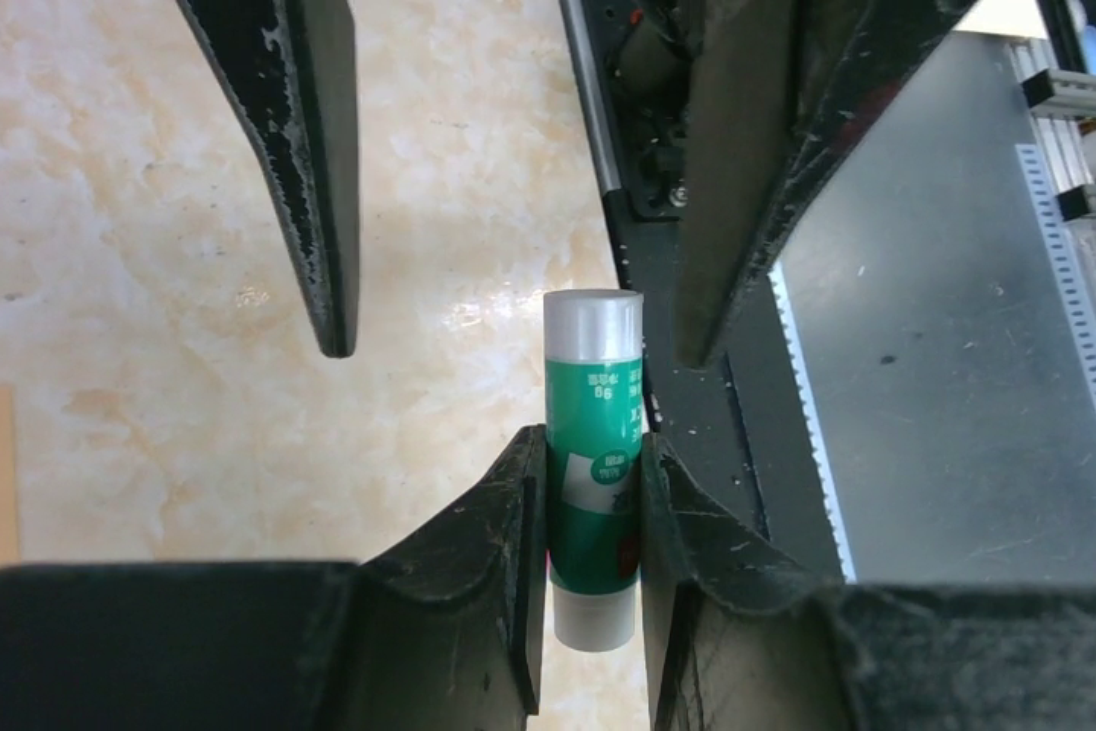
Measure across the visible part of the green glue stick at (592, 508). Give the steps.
Physical size ≈ 7.4 cm
Edges: (592, 290), (592, 651)
Size in the image = 651 - 290 = 361 px
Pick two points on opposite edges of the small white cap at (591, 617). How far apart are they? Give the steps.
Physical size ≈ 1.6 cm
Edges: (555, 616), (634, 619)
Size in the image = sqrt((634 - 555)^2 + (619 - 616)^2) = 79 px
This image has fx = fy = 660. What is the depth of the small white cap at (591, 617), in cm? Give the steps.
Depth = focal length * physical size / size in the image = 660 * 1.6 / 79 = 13.4 cm
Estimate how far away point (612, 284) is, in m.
0.419
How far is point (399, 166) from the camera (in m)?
0.375
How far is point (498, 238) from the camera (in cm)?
39.2
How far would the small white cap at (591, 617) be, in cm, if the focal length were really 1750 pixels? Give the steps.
Depth = focal length * physical size / size in the image = 1750 * 1.6 / 79 = 35.4 cm
